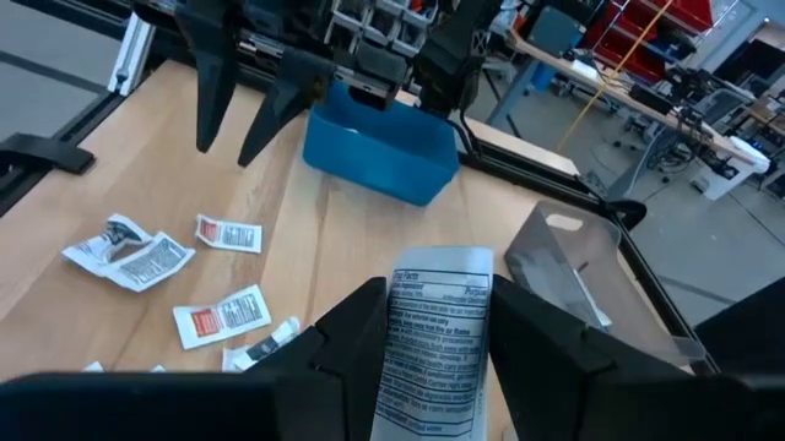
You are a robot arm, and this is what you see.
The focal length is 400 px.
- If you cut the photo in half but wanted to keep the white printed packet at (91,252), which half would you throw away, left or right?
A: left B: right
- B
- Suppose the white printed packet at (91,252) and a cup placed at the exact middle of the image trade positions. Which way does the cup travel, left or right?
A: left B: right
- A
